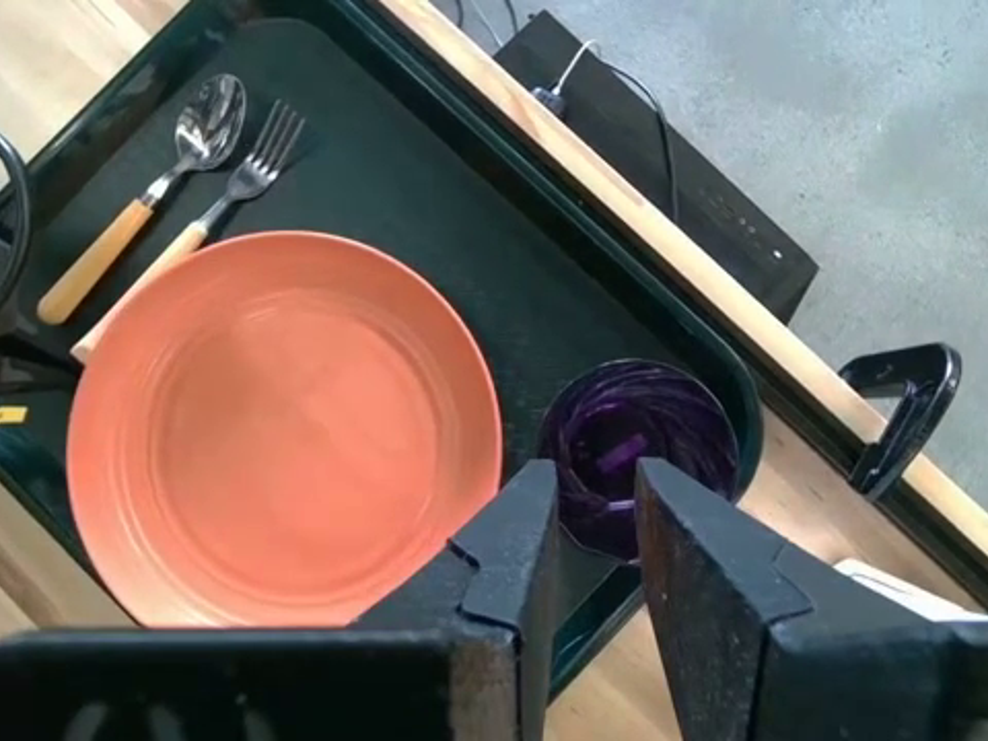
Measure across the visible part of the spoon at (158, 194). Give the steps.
Real span: about 18.5 cm
Edges: (67, 318), (242, 82)
Span in pixels = sqrt((242 - 67)^2 + (318 - 82)^2) = 294 px
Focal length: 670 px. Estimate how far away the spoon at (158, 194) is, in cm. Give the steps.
Depth = focal length * real span / span in pixels = 670 * 18.5 / 294 = 42.2 cm
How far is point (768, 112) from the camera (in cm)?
130.5
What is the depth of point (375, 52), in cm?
41.5
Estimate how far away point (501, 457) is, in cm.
37.2
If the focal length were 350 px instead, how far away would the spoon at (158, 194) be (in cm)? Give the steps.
Depth = focal length * real span / span in pixels = 350 * 18.5 / 294 = 22.0 cm
